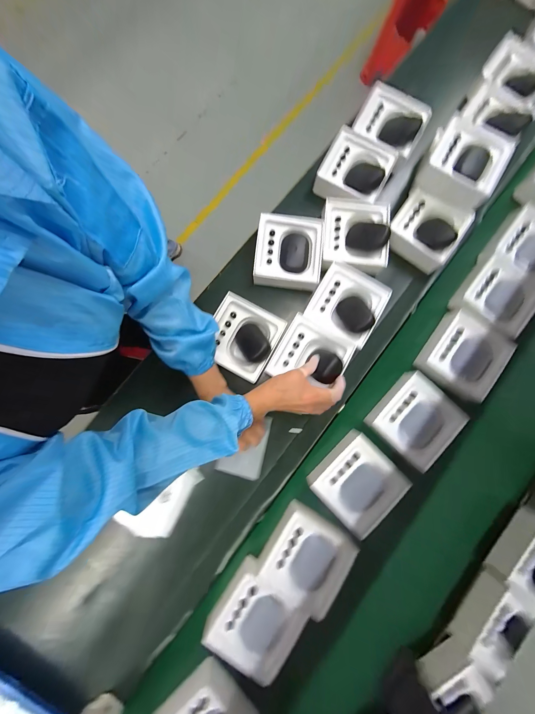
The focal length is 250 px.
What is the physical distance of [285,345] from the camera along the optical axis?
48.7cm

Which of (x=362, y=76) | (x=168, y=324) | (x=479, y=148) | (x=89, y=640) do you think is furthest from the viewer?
(x=362, y=76)

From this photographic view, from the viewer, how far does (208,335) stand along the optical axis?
1.282 ft

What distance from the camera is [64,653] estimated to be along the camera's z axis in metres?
0.444

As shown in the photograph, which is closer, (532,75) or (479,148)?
(479,148)

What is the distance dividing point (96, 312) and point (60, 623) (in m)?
0.614

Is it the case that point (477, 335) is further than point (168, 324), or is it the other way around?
point (477, 335)

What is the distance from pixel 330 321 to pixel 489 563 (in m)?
0.557

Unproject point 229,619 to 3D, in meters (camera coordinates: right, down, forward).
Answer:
(-0.069, 0.476, 0.448)

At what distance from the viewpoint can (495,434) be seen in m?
0.556

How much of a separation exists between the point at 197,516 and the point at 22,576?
0.967 feet

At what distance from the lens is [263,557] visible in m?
0.453

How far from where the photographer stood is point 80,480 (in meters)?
0.255

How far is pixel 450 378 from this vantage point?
49.7 cm

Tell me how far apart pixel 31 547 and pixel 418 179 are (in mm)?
830

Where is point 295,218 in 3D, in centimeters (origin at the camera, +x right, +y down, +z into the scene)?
(5.8, -28.6, 51.0)

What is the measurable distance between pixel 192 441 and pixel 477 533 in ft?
1.946

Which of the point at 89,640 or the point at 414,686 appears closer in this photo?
the point at 414,686

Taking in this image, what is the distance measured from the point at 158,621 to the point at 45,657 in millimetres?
205

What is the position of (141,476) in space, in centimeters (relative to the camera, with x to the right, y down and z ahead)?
(-15.1, 14.3, 29.5)

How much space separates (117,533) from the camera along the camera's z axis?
473 mm

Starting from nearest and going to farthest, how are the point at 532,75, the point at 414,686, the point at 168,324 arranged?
the point at 414,686, the point at 168,324, the point at 532,75

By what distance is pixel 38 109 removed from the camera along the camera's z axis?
153 mm
